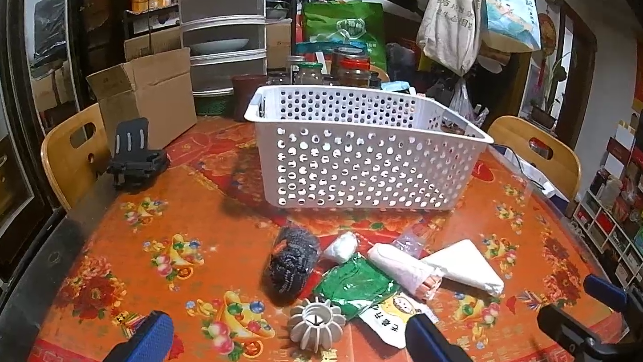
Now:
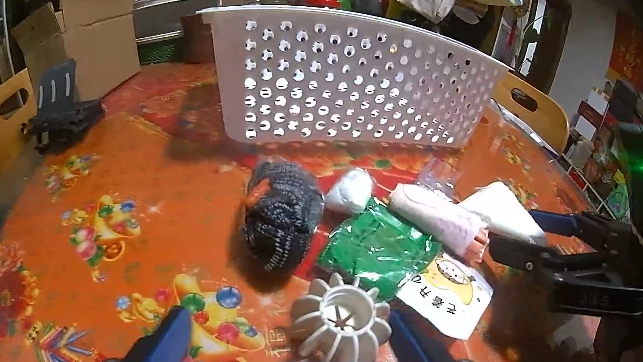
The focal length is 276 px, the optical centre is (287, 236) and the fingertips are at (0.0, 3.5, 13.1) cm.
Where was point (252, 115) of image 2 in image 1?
[283, 189]
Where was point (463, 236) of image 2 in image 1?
[414, 281]
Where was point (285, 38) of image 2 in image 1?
[304, 140]
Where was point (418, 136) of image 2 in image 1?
[408, 203]
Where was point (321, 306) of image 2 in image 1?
[303, 312]
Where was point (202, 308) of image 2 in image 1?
[240, 312]
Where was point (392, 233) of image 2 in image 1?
[365, 277]
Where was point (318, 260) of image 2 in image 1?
[312, 290]
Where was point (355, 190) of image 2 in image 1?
[343, 248]
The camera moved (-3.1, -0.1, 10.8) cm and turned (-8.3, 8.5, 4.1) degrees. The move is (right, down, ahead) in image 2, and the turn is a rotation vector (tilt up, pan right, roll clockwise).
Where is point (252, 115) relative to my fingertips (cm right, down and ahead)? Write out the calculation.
Match in image 1: (283, 189)
Lens distortion: too large to triangulate
Depth by eye ≈ 21.9 cm
Right of the camera ≈ -3.0 cm
Down from the camera ≈ -10.3 cm
Offset = (right, down, depth) - fingertips = (-3.0, -10.3, 21.9) - (0.0, 3.5, 13.1) = (-3.0, -13.8, 8.8) cm
Between the fingers? no
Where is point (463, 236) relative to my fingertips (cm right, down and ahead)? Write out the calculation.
Match in image 1: (414, 281)
Lens distortion: too large to triangulate
Depth by eye ≈ 15.9 cm
Right of the camera ≈ 11.9 cm
Down from the camera ≈ 0.0 cm
Offset = (right, down, depth) - fingertips = (11.9, 0.0, 15.9) - (0.0, 3.5, 13.1) = (11.9, -3.5, 2.8) cm
Between the fingers? no
